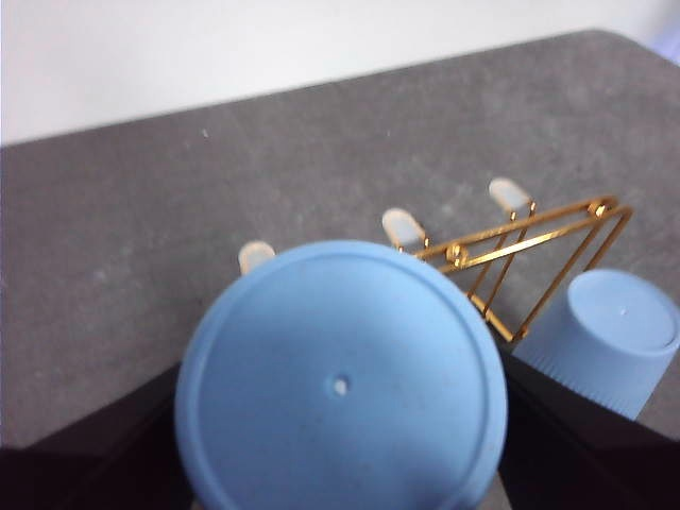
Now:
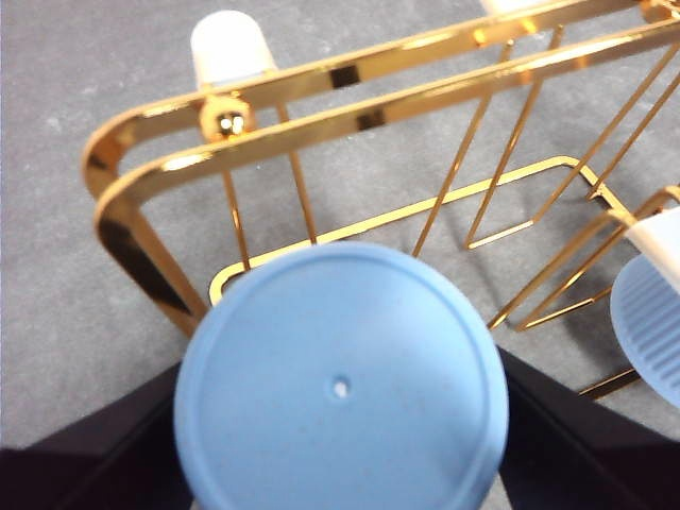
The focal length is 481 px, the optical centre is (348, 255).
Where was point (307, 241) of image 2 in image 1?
hidden
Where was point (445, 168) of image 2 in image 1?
hidden
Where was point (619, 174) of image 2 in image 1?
[501, 306]
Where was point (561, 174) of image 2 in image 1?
hidden
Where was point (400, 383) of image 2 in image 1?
moved
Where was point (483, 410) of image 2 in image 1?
moved
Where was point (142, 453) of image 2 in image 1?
on the gripper
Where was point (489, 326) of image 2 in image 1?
hidden
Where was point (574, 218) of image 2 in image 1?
hidden
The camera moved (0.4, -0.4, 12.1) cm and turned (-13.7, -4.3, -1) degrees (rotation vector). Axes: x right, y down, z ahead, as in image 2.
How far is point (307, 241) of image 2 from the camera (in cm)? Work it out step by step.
Same point in image 1: hidden, so can't triangulate
Estimated depth ≈ 26.7 cm
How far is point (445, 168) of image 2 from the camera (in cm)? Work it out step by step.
Same point in image 1: hidden, so can't triangulate
Estimated depth ≈ 29.3 cm
